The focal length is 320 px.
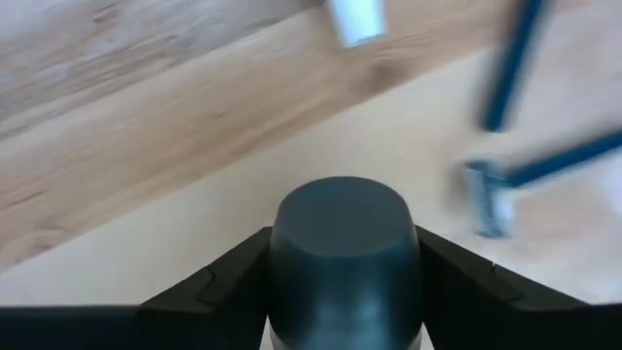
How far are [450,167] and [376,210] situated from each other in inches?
3.64

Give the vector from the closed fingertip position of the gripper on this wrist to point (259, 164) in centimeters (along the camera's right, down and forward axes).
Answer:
(-3.4, -2.5, 2.9)

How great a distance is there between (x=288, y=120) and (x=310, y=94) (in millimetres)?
14

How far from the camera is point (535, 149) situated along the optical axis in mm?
169

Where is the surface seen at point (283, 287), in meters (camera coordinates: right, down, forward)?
(-0.007, 0.027, 0.079)

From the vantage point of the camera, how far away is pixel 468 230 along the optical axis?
6.87 inches

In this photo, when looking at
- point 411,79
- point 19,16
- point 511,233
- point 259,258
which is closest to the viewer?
point 259,258

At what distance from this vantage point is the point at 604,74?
16.5 cm

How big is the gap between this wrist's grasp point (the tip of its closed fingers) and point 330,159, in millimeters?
45

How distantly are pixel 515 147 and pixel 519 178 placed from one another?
0.017 m

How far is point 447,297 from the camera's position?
7.8cm

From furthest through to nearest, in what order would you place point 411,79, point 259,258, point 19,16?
point 411,79 → point 19,16 → point 259,258

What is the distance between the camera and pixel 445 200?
0.543 feet

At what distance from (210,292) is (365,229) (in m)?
0.039

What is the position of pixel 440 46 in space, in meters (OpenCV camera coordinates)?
(0.058, -0.059, 0.141)

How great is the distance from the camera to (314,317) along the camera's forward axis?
0.073m

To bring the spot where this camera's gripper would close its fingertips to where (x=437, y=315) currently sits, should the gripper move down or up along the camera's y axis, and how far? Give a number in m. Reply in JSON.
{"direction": "down", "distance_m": 0.017}

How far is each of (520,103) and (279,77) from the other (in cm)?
12.3

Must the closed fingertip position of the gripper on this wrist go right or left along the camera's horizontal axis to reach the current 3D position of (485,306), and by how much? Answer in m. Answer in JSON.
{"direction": "right", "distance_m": 0.025}

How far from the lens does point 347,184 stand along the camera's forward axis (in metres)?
0.095

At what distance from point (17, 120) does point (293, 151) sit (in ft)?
0.339

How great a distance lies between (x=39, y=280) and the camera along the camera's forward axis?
5.20 inches

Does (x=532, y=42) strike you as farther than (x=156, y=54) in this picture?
Yes

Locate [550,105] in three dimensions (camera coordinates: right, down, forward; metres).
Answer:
(0.124, -0.038, 0.163)

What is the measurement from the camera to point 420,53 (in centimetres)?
14.0

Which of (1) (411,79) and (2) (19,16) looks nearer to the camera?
(2) (19,16)

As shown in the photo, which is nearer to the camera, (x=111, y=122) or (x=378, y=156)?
(x=111, y=122)
